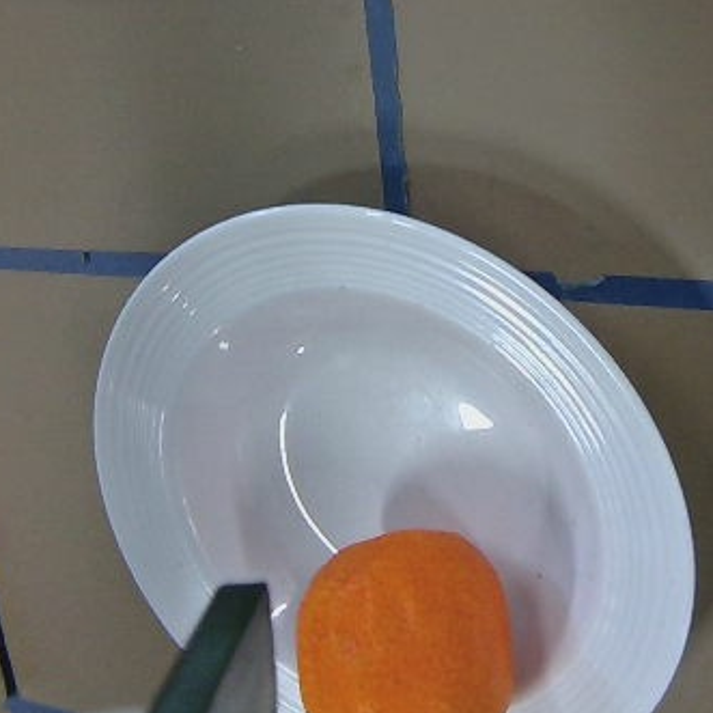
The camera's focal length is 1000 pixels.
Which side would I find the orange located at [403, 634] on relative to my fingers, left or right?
left
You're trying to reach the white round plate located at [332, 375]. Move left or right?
left
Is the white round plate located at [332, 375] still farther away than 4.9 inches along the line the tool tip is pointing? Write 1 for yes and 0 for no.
1
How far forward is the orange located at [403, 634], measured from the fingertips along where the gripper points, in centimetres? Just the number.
14.3
